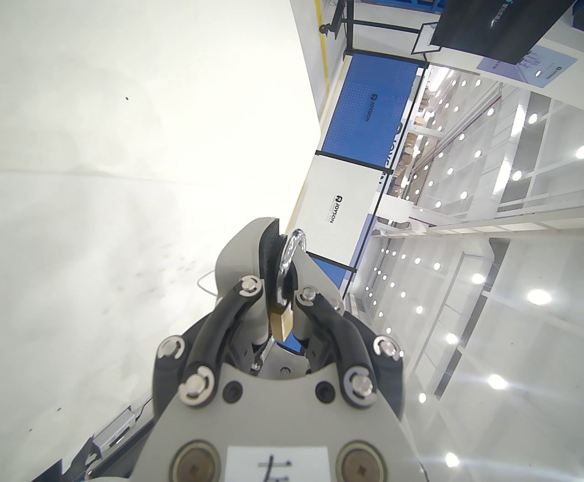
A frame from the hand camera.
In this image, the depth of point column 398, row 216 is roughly 6.06 m.
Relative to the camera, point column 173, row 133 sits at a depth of 0.19 m.
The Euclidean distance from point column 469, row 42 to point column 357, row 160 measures 1.56 m.
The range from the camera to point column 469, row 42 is 1.74 m.
